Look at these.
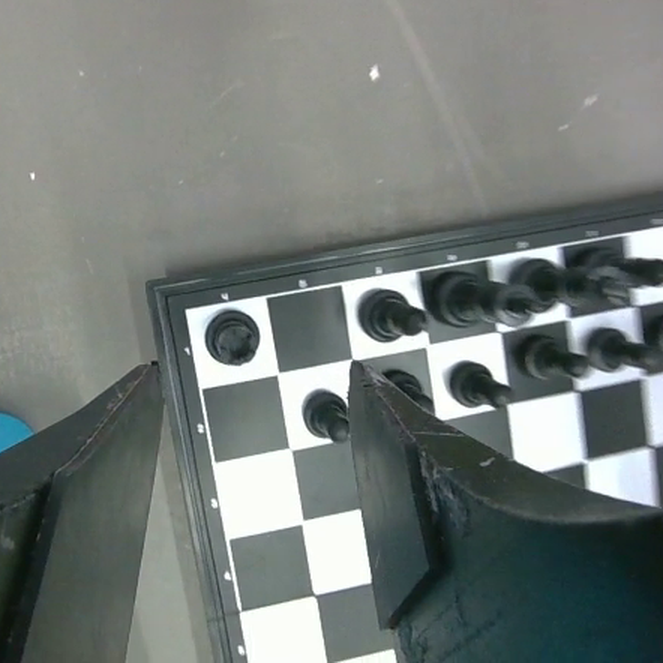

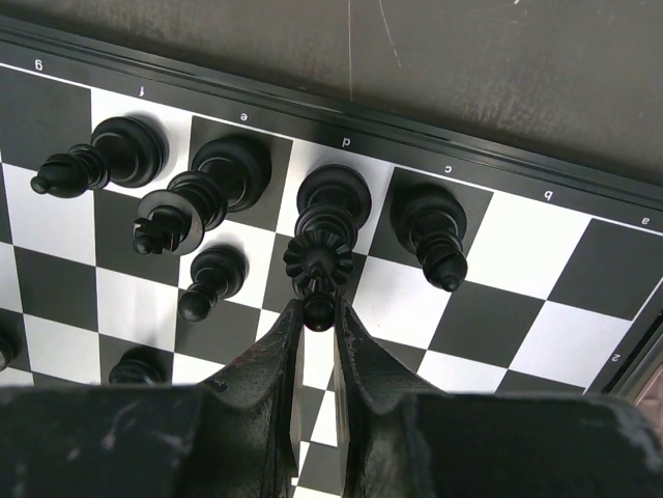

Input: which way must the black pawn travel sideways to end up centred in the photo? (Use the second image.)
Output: Right.
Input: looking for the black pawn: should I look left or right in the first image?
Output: Right.
